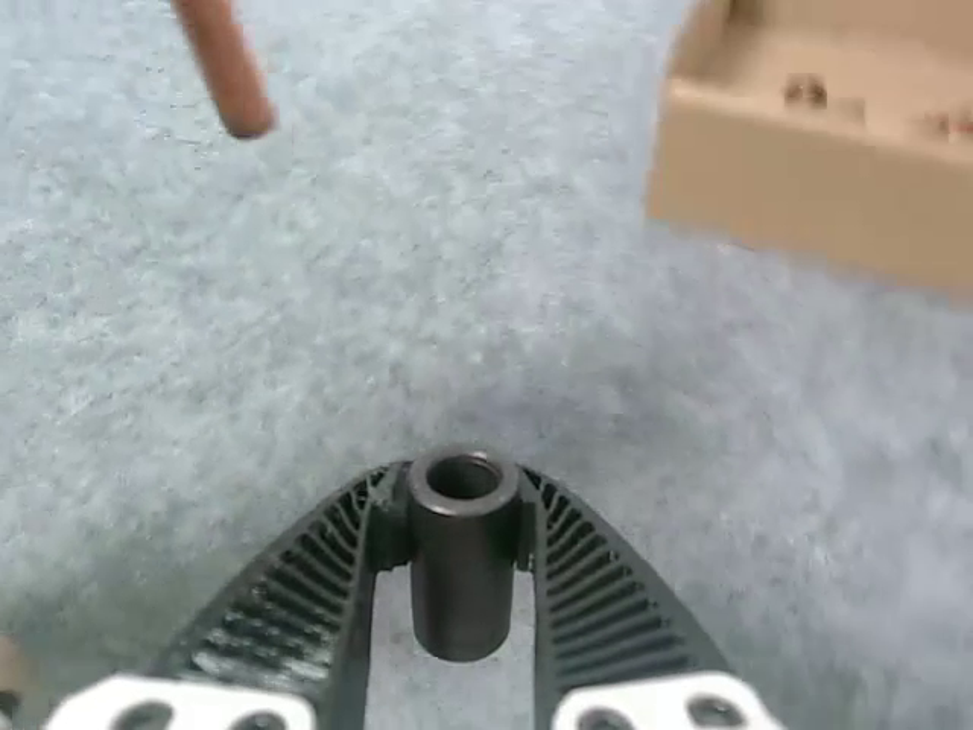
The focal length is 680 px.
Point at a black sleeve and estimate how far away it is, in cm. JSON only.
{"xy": [461, 548], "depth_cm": 11.8}
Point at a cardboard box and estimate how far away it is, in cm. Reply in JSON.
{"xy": [791, 196], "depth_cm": 29.3}
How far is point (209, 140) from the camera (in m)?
0.376
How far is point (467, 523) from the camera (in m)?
0.115
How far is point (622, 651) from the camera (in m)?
0.085
